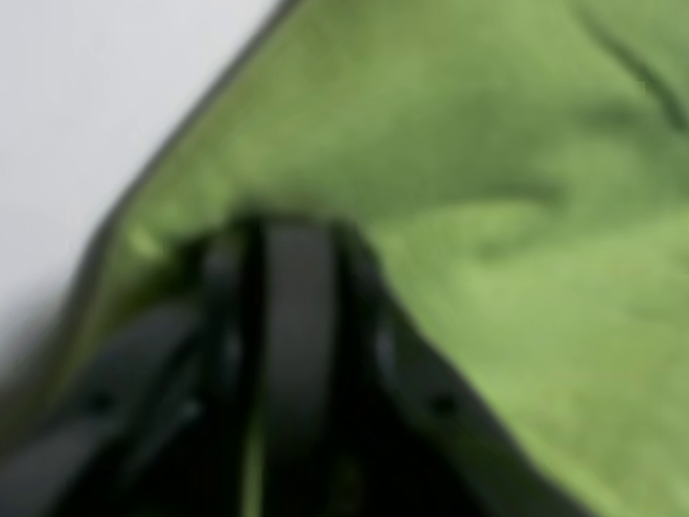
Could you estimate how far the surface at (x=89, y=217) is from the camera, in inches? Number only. 4.3
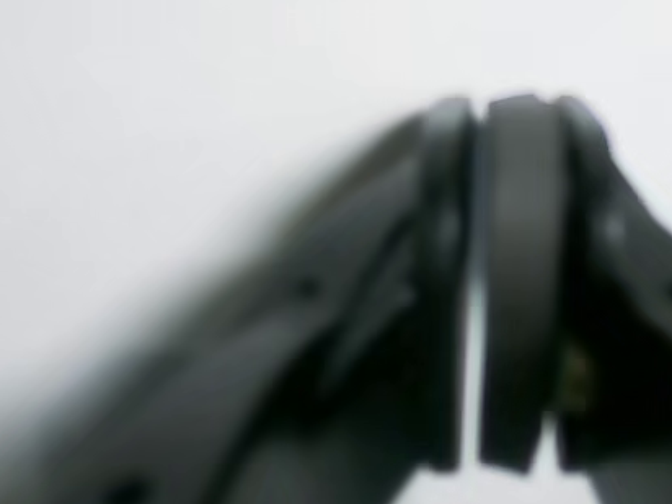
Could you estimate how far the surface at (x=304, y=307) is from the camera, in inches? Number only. 3.4
